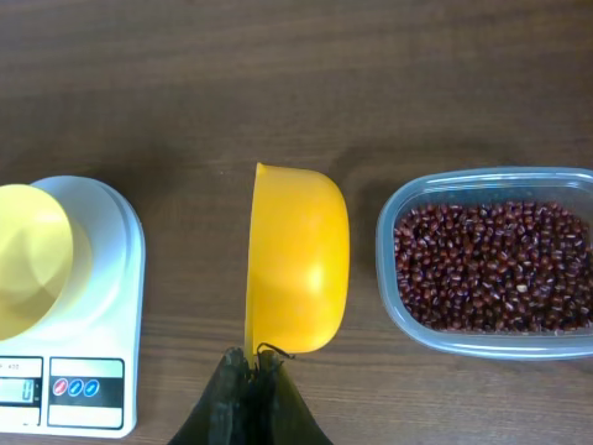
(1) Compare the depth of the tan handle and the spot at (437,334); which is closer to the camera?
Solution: Not in this picture.
